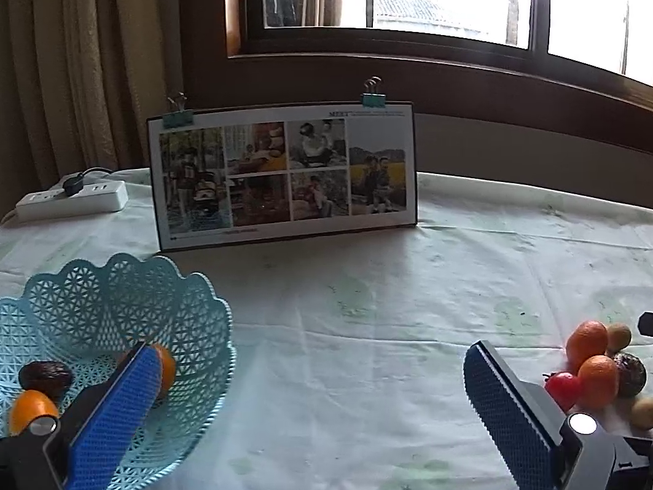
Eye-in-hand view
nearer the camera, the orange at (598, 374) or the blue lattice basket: the orange
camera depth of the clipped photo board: 395 millimetres
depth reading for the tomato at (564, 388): 200 millimetres
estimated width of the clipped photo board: 140 millimetres
